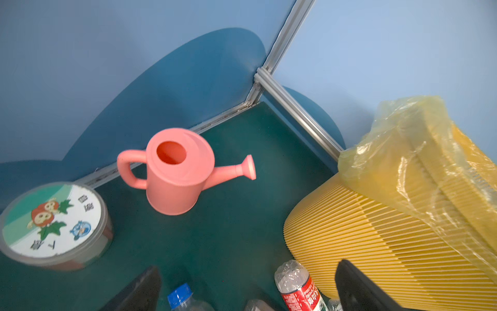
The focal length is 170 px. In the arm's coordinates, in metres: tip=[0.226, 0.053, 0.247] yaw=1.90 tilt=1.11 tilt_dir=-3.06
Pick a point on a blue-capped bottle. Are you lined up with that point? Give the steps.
Blue-capped bottle: at (180, 297)
Going straight down, the gripper lands at: (178, 287)
Gap right in the image ≈ 0.004 m
Gap up in the image ≈ -0.011 m
Image right, in the arm's axes = (cos(yaw), sin(yaw)) = (cos(1.90), sin(1.90)) = (-0.323, 0.946)
Image up, in the arm's axes = (-sin(yaw), cos(yaw)) = (-0.946, -0.323)
Move = gap right · image right + gap up · image up = 0.004 · (-0.323, 0.946) + (-0.011) · (-0.946, -0.323) = (0.009, 0.007) m
New position = tip + move = (0.226, 0.053) + (0.009, 0.007) = (0.235, 0.060) m
Length of the move = √(0.009² + 0.007²) = 0.011 m
Lined up (within 0.02 m)? 0.011 < 0.02, so yes
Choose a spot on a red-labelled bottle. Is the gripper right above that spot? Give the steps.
Red-labelled bottle: at (297, 288)
Going straight down, the gripper lands at: (178, 287)
Gap right in the image ≈ 0.184 m
Gap up in the image ≈ 0.000 m
Image right, in the arm's axes = (cos(yaw), sin(yaw)) = (cos(1.90), sin(1.90)) = (-0.323, 0.946)
Image up, in the arm's axes = (-sin(yaw), cos(yaw)) = (-0.946, -0.323)
Move = gap right · image right + gap up · image up = 0.184 · (-0.323, 0.946) + 0.000 · (-0.946, -0.323) = (-0.059, 0.174) m
New position = tip + move = (0.226, 0.053) + (-0.059, 0.174) = (0.167, 0.227) m
Length of the move = √((-0.059)² + 0.174²) = 0.184 m
Lined up (within 0.02 m)? 0.184 ≥ 0.02, so no
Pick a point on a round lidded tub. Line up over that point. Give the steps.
Round lidded tub: at (53, 223)
Going straight down, the gripper lands at: (178, 287)
Gap right in the image ≈ -0.143 m
Gap up in the image ≈ 0.049 m
Image right, in the arm's axes = (cos(yaw), sin(yaw)) = (cos(1.90), sin(1.90)) = (-0.323, 0.946)
Image up, in the arm's axes = (-sin(yaw), cos(yaw)) = (-0.946, -0.323)
Move = gap right · image right + gap up · image up = -0.143 · (-0.323, 0.946) + 0.049 · (-0.946, -0.323) = (0.000, -0.151) m
New position = tip + move = (0.226, 0.053) + (0.000, -0.151) = (0.226, -0.098) m
Length of the move = √(0.000² + (-0.151)²) = 0.151 m
Lined up before the move (within 0.02 m)? 0.151 ≥ 0.02, so no
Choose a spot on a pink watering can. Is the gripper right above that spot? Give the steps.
Pink watering can: at (175, 172)
Going straight down, the gripper lands at: (178, 287)
Gap right in the image ≈ -0.042 m
Gap up in the image ≈ 0.117 m
Image right, in the arm's axes = (cos(yaw), sin(yaw)) = (cos(1.90), sin(1.90)) = (-0.323, 0.946)
Image up, in the arm's axes = (-sin(yaw), cos(yaw)) = (-0.946, -0.323)
Move = gap right · image right + gap up · image up = -0.042 · (-0.323, 0.946) + 0.117 · (-0.946, -0.323) = (-0.097, -0.078) m
New position = tip + move = (0.226, 0.053) + (-0.097, -0.078) = (0.129, -0.025) m
Length of the move = √((-0.097)² + (-0.078)²) = 0.124 m
Lined up (within 0.02 m)? 0.124 ≥ 0.02, so no
